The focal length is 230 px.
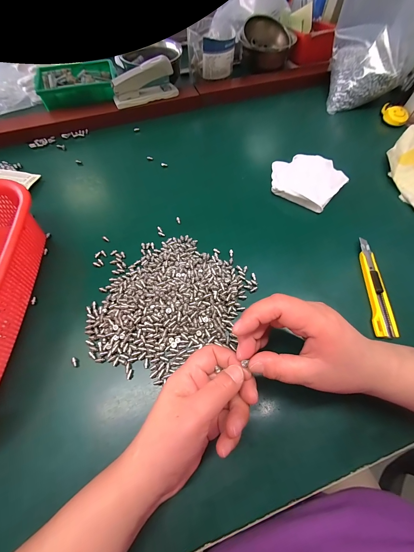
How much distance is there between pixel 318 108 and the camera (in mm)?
528

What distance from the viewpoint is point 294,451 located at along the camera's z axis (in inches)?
8.25

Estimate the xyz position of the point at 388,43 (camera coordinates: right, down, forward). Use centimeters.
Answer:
(33.4, -42.7, 41.9)

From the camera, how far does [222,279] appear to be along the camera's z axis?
28.2 cm

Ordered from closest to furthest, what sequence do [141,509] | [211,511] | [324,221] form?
[141,509], [211,511], [324,221]

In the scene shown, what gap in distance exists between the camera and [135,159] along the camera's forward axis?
423 millimetres

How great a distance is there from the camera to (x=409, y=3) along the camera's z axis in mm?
377

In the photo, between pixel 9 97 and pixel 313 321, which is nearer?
pixel 313 321

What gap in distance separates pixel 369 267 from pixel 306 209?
12.4cm

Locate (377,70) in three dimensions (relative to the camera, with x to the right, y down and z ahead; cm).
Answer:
(32.8, -39.7, 44.0)

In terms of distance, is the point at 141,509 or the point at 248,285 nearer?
the point at 141,509

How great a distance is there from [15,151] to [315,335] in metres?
0.56

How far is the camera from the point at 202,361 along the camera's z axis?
0.20 m

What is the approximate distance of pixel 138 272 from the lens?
0.955ft

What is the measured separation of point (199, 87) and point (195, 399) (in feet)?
2.08

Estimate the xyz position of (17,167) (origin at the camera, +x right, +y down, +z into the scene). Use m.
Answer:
(-0.323, -0.186, 0.389)

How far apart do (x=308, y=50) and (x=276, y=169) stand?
0.36 m

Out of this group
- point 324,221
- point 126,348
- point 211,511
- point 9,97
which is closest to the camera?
point 211,511

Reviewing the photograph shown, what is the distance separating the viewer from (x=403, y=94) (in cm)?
46.1

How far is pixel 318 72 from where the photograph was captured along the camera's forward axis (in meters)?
0.53

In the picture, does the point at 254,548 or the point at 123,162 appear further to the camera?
the point at 123,162

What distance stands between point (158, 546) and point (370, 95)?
2.445 ft

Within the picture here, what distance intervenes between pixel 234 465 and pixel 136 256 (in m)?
0.25
